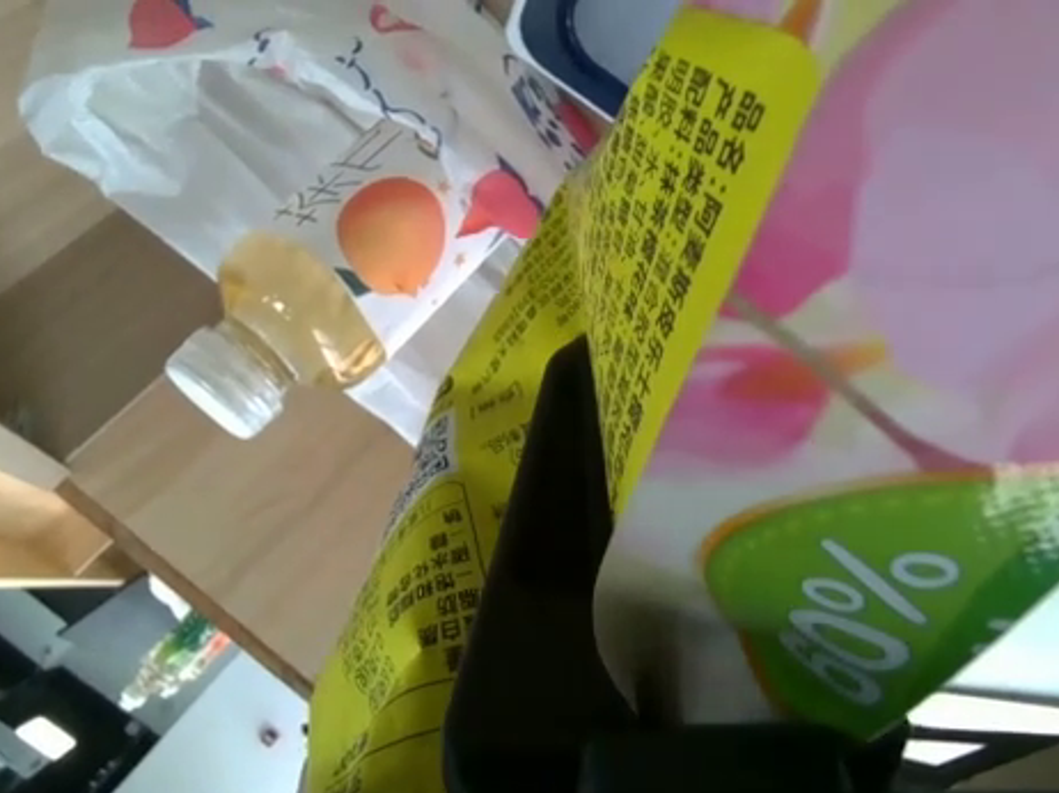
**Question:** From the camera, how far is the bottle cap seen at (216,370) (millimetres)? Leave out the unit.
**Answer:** 257

